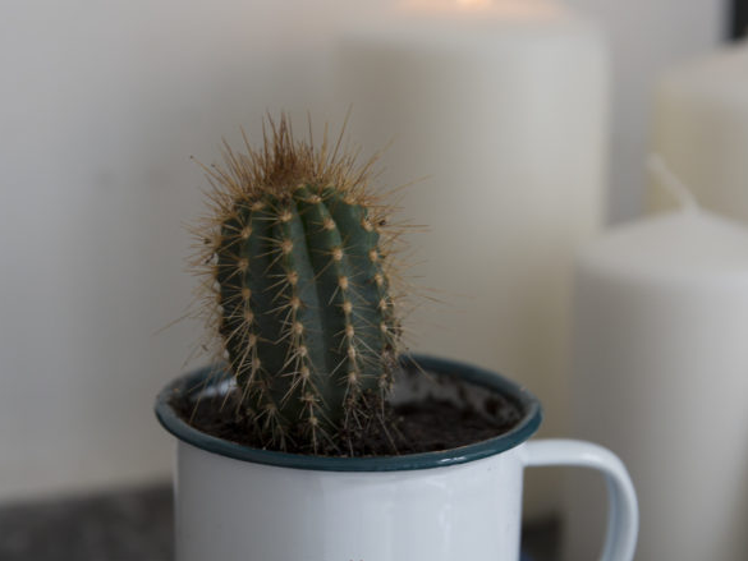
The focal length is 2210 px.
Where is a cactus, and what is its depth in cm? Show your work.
Position in the image: (302, 290)
Edge pixels: (281, 118), (324, 453)
Size in pixels = √((324 - 281)² + (453 - 118)²) = 338 px
Actual size ≈ 7.6 cm
Depth = focal length × actual size / size in pixels = 2210 × 7.6 / 338 = 49.7 cm
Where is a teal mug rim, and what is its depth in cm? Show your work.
Position in the image: (357, 461)
Edge pixels: (164, 426), (541, 421)
Size in pixels = √((541 - 164)² + (426 - 421)²) = 377 px
Actual size ≈ 8.7 cm
Depth = focal length × actual size / size in pixels = 2210 × 8.7 / 377 = 51.0 cm
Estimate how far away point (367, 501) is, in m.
0.494
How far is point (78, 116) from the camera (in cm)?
69.6
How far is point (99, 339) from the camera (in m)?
0.721
